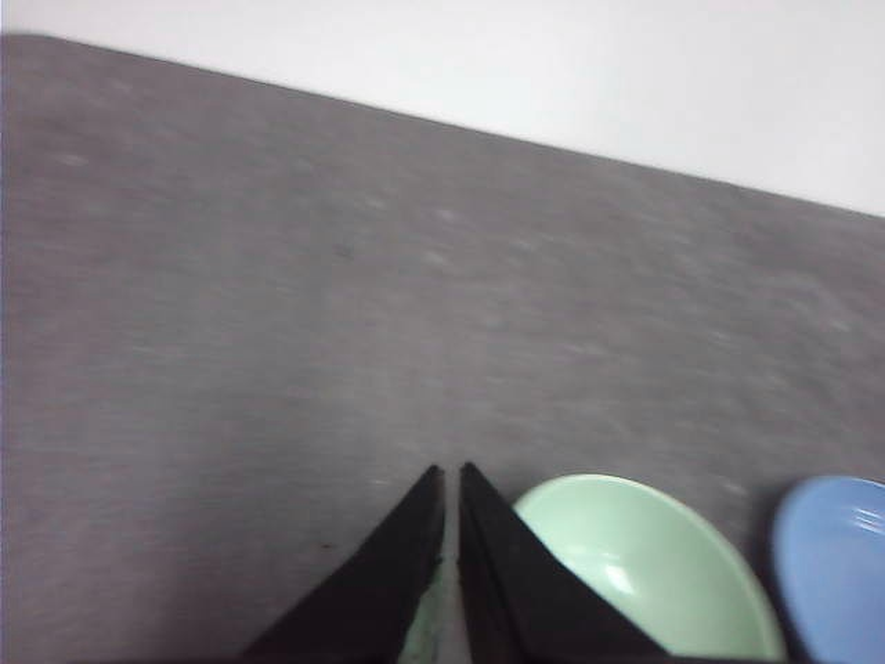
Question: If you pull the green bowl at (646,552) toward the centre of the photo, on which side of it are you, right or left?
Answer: left

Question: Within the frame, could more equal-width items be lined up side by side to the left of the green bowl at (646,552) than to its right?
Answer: yes

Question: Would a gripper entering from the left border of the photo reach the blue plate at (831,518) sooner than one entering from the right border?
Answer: no

